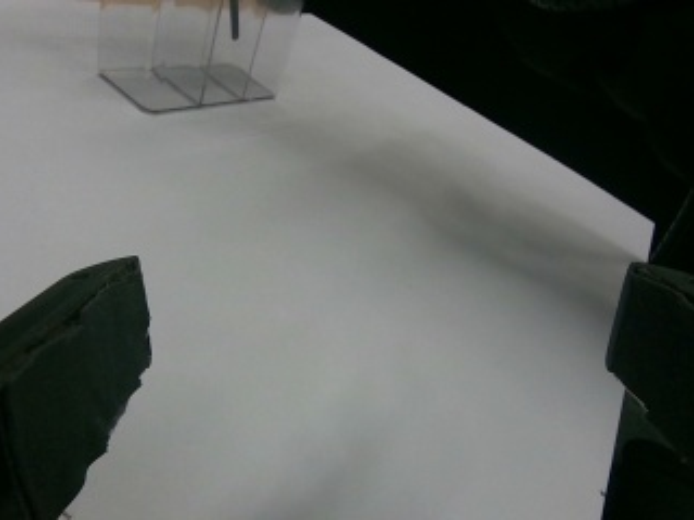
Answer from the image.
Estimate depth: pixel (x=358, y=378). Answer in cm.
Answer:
20.5
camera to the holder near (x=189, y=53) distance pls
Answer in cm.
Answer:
29.4
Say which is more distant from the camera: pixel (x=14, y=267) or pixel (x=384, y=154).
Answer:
pixel (x=384, y=154)
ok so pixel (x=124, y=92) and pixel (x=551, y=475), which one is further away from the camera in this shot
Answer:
pixel (x=124, y=92)
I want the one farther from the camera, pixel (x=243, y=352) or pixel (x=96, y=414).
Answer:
pixel (x=243, y=352)
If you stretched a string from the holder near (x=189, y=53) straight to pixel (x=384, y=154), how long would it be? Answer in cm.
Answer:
16.6
